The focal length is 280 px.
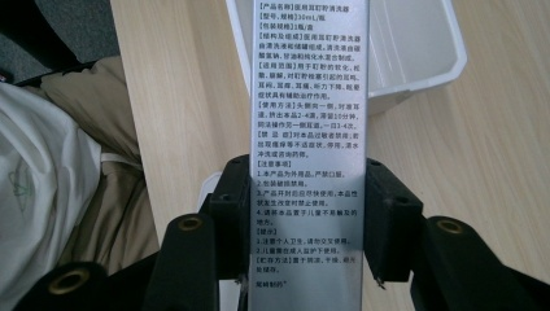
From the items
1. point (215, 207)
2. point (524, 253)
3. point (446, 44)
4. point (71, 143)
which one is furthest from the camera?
point (71, 143)

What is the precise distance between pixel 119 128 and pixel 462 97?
19.40 inches

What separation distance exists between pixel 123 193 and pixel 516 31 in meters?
0.585

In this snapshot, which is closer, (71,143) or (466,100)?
(466,100)

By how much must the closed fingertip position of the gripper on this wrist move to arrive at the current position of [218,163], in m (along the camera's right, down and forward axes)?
(-0.078, 0.004, 0.235)

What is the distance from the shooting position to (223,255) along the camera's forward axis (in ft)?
0.241

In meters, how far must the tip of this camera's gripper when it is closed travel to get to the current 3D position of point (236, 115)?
0.255

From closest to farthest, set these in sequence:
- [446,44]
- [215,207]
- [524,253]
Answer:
[215,207]
[446,44]
[524,253]

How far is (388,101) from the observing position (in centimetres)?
26.7

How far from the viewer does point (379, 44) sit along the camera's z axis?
1.191ft

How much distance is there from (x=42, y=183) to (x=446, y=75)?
18.02 inches

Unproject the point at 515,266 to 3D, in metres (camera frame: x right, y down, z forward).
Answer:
(0.288, 0.133, 0.335)

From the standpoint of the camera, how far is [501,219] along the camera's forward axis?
340mm

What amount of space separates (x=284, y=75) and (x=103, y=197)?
1.374 feet

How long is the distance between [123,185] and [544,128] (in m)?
0.574

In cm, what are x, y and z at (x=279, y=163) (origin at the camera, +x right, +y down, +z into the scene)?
(0.1, 0.3, 8.6)

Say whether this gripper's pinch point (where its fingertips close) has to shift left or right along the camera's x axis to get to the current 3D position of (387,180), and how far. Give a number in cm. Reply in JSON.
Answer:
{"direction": "right", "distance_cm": 2.3}

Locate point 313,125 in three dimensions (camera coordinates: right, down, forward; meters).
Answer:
(0.012, -0.009, 0.086)

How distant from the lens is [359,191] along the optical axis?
0.087 metres

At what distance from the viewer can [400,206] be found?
6.9cm

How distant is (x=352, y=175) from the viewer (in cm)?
8.6

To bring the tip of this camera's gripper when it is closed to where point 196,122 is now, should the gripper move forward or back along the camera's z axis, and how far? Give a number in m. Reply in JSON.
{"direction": "forward", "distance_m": 0.241}

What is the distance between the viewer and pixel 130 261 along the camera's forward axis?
0.406 meters

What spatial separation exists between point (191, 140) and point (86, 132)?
0.205 meters

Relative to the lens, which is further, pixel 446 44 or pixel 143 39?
pixel 143 39

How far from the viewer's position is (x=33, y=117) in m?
0.396

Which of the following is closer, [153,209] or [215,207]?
[215,207]
